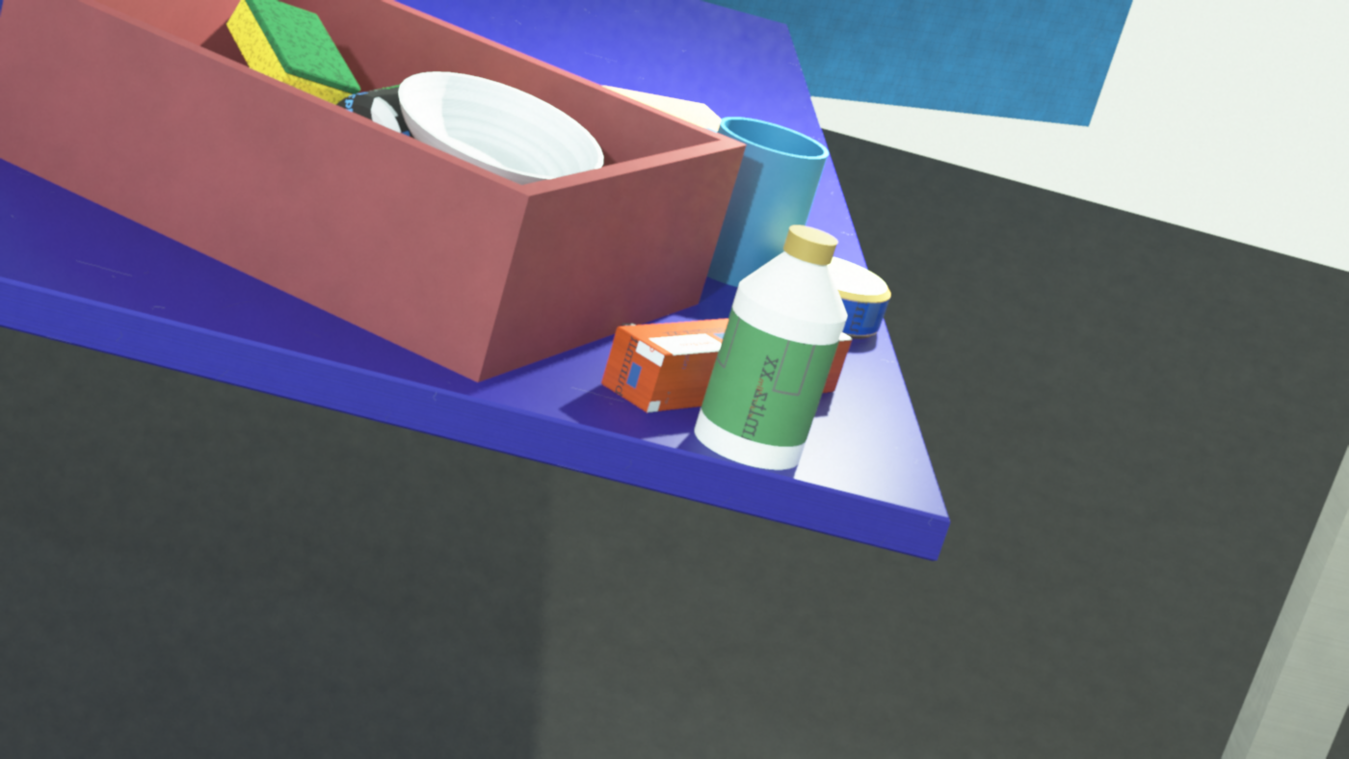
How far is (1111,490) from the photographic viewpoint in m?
4.290

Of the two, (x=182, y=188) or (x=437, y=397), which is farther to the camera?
(x=182, y=188)

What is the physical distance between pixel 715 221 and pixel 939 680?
5.828ft

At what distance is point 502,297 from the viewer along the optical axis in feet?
4.742

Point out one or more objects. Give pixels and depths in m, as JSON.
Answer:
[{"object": "bottle", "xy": [775, 356], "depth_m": 1.438}, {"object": "bowl", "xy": [496, 127], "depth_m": 1.652}]

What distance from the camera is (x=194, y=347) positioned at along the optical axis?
4.662 feet

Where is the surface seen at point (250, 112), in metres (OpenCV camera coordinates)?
(-0.260, -0.164, 1.501)

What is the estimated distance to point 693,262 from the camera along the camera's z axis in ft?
5.531

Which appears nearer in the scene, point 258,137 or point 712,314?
point 258,137

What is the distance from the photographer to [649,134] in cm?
170.3

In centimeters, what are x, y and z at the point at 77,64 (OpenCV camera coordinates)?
(-37.9, -20.0, 155.4)

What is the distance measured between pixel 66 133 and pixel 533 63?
1.117ft

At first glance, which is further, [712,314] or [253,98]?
[712,314]

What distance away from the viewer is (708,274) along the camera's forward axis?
179.1 centimetres

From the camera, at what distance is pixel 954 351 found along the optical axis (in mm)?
4799

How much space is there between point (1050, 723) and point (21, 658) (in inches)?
54.54

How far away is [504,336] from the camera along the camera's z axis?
146.9 cm

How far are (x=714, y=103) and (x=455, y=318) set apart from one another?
2.945 ft
